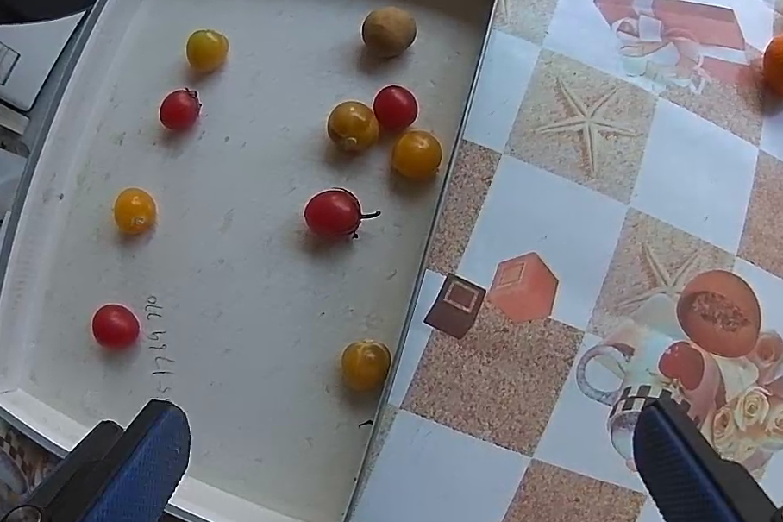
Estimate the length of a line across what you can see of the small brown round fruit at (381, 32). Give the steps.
True size ≈ 2.5 cm
Endpoints: (362, 32), (416, 32)
Size in the image = 416 − 362 = 54 px
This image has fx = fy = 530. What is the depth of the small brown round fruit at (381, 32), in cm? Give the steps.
Distance = focal length × true size / size in the image = 530 × 2.5 / 54 = 24.5 cm
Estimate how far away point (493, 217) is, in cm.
24.2
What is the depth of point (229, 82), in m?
0.251
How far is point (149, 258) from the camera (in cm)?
24.2
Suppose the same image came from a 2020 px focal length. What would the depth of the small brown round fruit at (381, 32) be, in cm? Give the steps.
Distance = focal length × true size / size in the image = 2020 × 2.5 / 54 = 93.5 cm
